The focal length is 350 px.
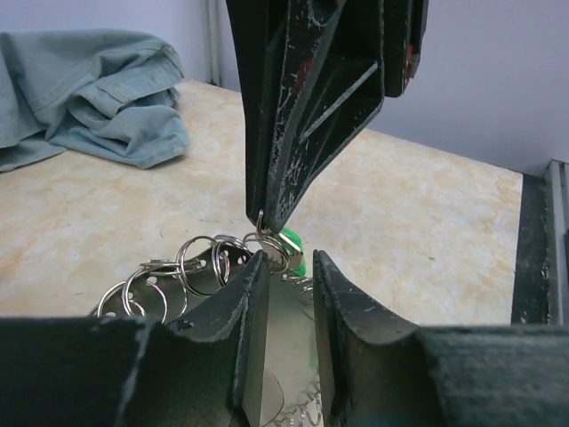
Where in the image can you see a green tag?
[294, 239]

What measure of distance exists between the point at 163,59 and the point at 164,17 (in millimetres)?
166

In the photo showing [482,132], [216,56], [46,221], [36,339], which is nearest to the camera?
[36,339]

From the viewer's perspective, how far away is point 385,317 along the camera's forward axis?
0.261ft

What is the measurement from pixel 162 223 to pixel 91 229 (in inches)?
3.06

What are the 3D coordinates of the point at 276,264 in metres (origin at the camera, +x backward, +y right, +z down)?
(-0.153, -0.005, 0.022)

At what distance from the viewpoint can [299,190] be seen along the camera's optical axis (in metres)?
0.14

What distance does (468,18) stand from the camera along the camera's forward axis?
0.55 m

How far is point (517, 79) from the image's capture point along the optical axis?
21.95 inches

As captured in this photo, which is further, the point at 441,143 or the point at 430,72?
the point at 441,143

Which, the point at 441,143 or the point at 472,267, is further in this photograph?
the point at 441,143

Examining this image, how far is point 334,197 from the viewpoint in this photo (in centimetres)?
47.2

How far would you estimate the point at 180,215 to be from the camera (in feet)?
1.38

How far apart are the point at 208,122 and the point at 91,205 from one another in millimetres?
279

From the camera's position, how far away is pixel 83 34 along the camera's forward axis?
0.50 m

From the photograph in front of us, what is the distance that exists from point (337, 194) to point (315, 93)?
35.2 centimetres

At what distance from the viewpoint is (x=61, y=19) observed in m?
0.53

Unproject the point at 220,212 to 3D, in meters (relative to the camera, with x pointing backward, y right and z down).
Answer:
(-0.431, -0.084, -0.002)
